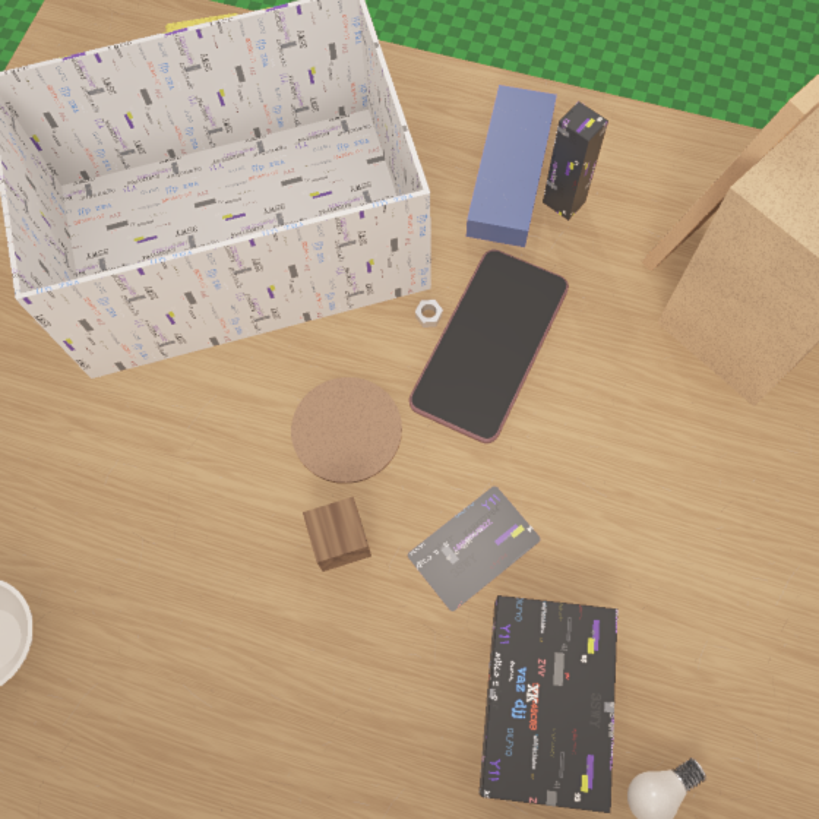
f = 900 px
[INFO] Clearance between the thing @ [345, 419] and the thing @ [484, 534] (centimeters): 6.2 cm
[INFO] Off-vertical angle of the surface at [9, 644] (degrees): 89°
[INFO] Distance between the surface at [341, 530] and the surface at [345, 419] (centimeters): 10.1 cm
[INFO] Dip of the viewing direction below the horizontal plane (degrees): 70°
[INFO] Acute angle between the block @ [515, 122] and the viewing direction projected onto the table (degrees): 17°
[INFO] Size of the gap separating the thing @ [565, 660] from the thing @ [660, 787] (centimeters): 1.4 cm
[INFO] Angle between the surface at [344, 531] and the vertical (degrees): 90°
